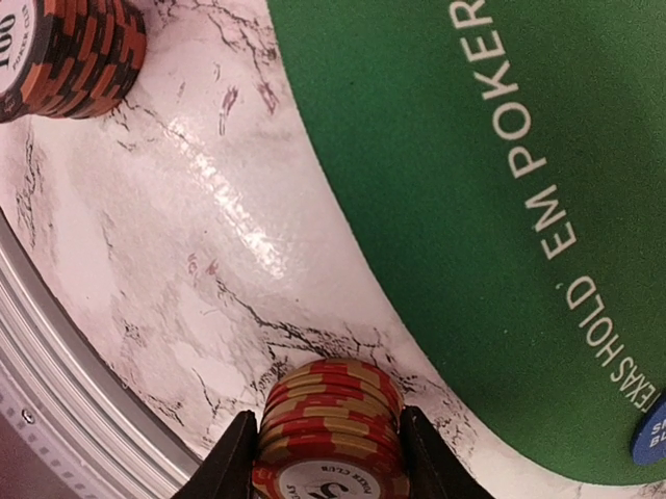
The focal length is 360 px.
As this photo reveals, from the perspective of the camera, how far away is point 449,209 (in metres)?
0.085

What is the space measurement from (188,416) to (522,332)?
0.118m

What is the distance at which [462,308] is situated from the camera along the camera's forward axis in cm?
9.1

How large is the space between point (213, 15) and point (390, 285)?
0.087 meters

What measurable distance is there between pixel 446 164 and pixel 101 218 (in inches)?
4.04

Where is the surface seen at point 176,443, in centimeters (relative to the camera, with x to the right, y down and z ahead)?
(-6.2, 8.3, 12.7)

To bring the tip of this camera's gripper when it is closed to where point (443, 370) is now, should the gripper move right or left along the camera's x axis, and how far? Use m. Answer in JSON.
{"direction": "right", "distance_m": 0.034}

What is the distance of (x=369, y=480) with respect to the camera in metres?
0.072

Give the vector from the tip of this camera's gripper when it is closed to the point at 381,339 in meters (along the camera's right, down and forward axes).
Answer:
(0.015, -0.026, 0.005)

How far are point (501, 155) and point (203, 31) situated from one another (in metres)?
0.084

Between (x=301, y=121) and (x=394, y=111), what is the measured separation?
2.3 cm

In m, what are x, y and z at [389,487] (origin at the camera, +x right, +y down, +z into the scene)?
(0.016, 0.058, 0.073)

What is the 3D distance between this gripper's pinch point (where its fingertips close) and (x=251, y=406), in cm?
3.2

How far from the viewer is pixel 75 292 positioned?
4.29 inches

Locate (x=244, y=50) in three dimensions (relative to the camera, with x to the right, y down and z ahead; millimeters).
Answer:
(-21, -50, 81)

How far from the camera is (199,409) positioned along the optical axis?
115mm

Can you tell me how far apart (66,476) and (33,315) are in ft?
0.429

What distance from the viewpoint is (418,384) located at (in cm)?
10.2

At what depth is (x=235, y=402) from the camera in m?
0.112

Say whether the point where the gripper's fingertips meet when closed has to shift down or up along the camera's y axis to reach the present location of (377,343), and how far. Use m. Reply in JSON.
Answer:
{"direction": "up", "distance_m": 0.024}

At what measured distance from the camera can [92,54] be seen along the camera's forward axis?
0.063 m

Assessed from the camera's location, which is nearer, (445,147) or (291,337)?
(445,147)

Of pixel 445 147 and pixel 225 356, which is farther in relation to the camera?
pixel 225 356

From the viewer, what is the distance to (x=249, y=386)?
0.357 ft
